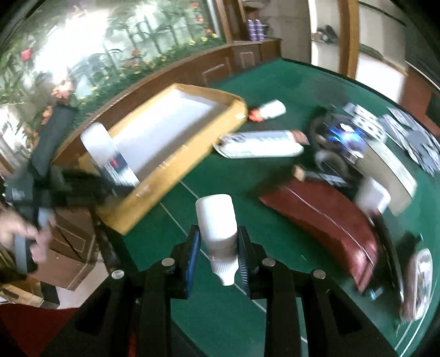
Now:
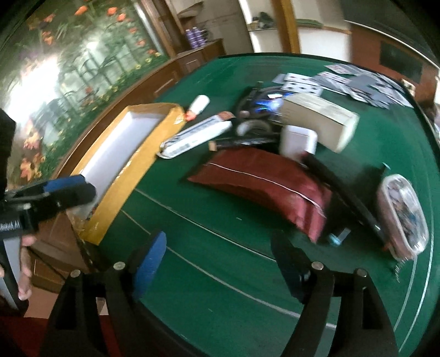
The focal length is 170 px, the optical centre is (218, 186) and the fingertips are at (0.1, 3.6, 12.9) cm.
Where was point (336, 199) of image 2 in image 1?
[383, 260]
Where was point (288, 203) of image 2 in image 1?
[355, 258]
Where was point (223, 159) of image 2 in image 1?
[302, 190]
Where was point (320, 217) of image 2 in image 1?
[369, 275]
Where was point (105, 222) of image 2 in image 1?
[141, 210]
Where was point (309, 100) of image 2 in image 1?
[386, 154]
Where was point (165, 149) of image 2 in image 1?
[225, 145]
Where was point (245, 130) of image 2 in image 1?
[322, 161]
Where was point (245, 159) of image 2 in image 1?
[325, 198]
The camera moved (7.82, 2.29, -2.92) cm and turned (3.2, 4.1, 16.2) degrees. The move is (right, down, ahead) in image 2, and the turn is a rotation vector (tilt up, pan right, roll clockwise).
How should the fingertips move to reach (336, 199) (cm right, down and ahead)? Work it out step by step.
In image 1: (383, 260)
Lens distortion: too large to triangulate
Estimated depth ≈ 16.7 cm
Right of the camera ≈ 14.0 cm
Down from the camera ≈ 1.5 cm
Offset = (right, down, depth) − fingertips = (14.0, 1.5, 16.7) − (0.1, 3.6, 12.9) = (13.9, -2.1, 3.8) cm
Between the fingers? no
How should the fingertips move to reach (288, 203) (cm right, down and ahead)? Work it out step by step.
In image 1: (355, 258)
Lens distortion: too large to triangulate
Estimated depth ≈ 15.4 cm
Right of the camera ≈ 6.8 cm
Down from the camera ≈ 1.7 cm
Offset = (right, down, depth) − fingertips = (6.8, 1.7, 15.4) − (0.1, 3.6, 12.9) = (6.7, -1.9, 2.5) cm
Between the fingers? no
